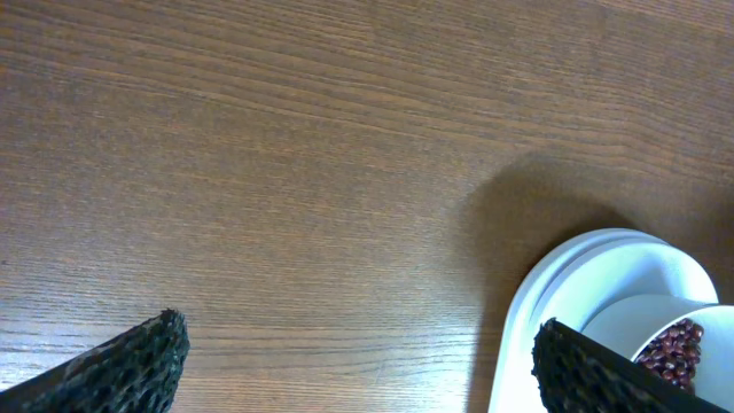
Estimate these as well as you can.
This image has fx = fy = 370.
Guess how far point (x=338, y=353) is from the lens. Round it.

26 centimetres

What's the camera's distance to point (x=496, y=353)? Round it.

28 centimetres

What's the depth to point (x=154, y=155)? Round it.

22 centimetres

What is the true 3D distance from point (x=154, y=155) to point (x=338, y=353)? Round it.

17 centimetres

From the camera, how far is point (x=21, y=113)? Round it.

21 centimetres

When you look at this picture and think about how far things are from the camera, which would you say is nearer, point (x=132, y=169) or point (x=548, y=361)?

point (x=548, y=361)

Less than 40 centimetres between the lens and point (x=90, y=161)? (yes/no)

yes

